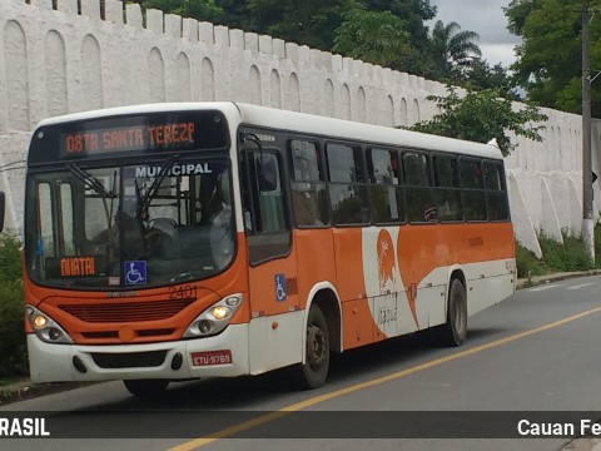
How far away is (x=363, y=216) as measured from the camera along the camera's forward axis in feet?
47.4

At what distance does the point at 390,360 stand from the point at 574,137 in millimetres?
37001

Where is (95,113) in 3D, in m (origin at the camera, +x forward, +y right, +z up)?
(11.80, -2.04, 1.12)

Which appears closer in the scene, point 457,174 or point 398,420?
point 398,420

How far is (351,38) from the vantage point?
5336cm

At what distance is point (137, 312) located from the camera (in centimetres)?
1105

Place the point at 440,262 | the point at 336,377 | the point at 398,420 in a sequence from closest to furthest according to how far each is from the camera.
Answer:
the point at 398,420, the point at 336,377, the point at 440,262

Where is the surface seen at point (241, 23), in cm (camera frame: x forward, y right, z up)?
(6240, -313, 1064)

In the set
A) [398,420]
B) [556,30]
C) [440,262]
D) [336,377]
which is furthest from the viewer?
[556,30]

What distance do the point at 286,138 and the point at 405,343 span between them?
6555 millimetres

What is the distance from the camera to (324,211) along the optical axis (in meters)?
13.3

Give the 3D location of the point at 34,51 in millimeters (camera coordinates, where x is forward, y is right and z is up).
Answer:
(19240, -4338, 2829)

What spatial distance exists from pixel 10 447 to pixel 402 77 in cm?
2578

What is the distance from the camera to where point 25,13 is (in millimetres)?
19142

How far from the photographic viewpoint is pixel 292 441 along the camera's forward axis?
948cm

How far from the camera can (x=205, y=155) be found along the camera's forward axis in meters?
11.4

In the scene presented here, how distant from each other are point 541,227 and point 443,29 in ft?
103

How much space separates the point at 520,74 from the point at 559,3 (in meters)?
4.93

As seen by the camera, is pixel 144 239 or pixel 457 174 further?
pixel 457 174

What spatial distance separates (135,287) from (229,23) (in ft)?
173

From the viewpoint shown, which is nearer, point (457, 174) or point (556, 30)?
point (457, 174)

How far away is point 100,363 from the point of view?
11.1 m

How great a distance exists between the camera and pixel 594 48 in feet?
175
